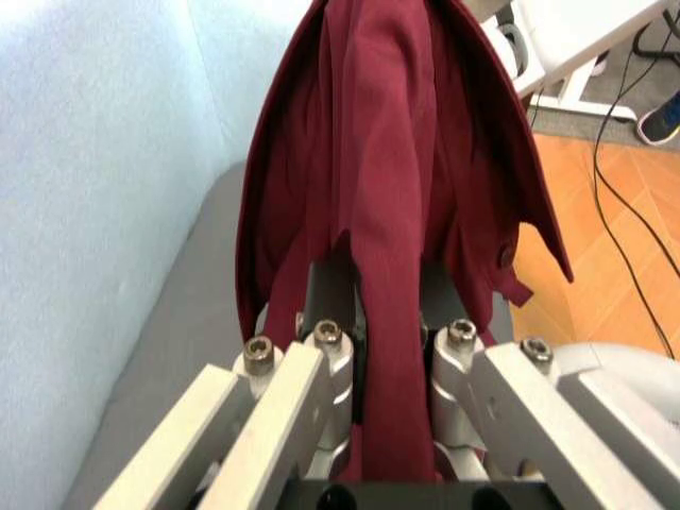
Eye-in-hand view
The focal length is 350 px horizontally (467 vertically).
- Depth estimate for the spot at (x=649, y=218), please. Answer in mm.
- 1214 millimetres
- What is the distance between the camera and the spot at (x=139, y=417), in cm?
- 52.1 centimetres
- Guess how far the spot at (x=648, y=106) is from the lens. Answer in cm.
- 150.6 centimetres
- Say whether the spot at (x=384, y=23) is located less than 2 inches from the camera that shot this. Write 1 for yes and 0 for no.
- 0
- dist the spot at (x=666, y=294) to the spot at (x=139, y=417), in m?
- 1.432 metres
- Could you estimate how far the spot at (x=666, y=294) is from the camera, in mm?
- 1061 millimetres
